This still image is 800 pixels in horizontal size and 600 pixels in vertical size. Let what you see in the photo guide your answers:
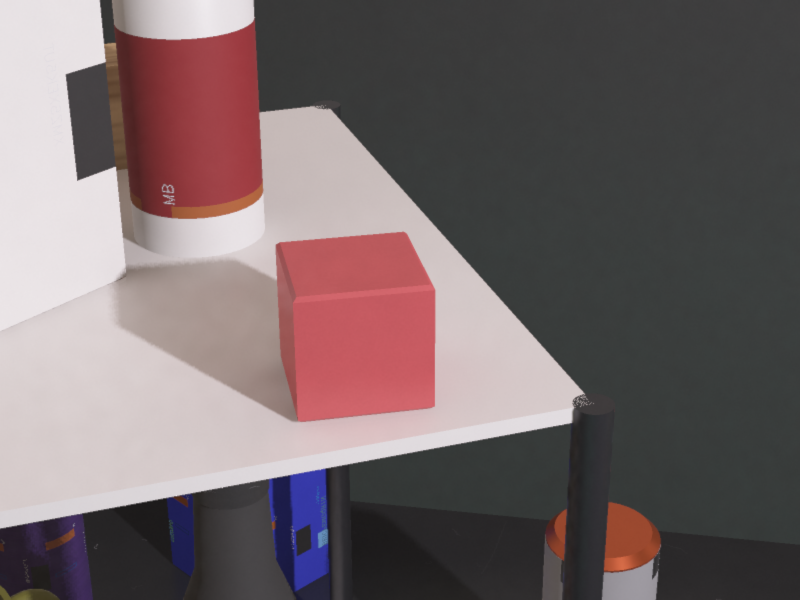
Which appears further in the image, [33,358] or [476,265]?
[476,265]

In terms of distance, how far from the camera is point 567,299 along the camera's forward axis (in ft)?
3.965

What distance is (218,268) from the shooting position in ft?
1.702

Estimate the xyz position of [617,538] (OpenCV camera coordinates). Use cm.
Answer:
(10.0, 10.9, 67.7)

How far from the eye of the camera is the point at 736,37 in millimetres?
1090

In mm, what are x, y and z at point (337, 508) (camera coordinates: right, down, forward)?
(-32, 108, 766)

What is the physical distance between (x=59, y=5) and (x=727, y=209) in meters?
0.781

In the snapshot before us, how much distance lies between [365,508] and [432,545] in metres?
0.058

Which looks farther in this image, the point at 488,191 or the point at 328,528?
the point at 488,191

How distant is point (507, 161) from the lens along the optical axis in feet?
3.822

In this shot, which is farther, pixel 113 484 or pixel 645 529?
pixel 645 529

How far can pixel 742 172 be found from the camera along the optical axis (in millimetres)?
1135

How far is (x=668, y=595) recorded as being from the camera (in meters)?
0.855

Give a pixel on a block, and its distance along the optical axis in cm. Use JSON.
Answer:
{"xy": [356, 326], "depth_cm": 41.3}

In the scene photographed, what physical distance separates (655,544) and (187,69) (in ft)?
1.057

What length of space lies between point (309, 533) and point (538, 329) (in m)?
0.424

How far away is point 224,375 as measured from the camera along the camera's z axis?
17.71 inches

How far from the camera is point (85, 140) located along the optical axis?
18.91 inches
